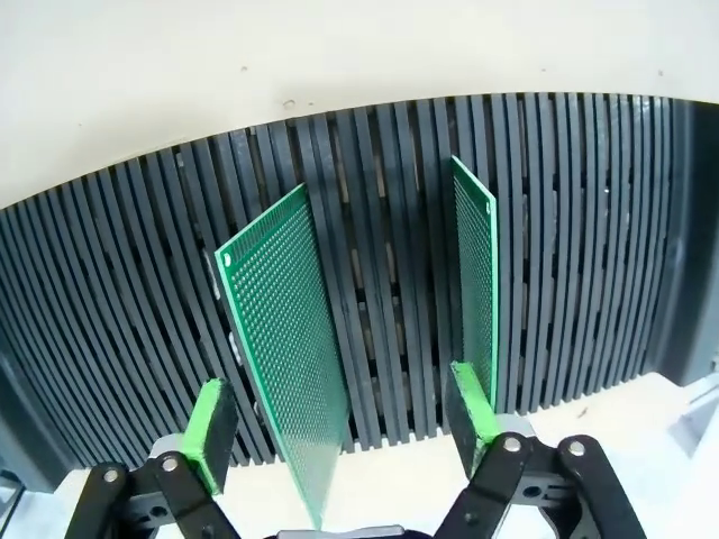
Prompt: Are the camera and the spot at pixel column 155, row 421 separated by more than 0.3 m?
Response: no

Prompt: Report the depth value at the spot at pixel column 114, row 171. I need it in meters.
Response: 0.150

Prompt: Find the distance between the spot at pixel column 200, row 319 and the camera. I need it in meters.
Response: 0.178

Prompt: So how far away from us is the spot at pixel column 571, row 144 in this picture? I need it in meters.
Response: 0.159

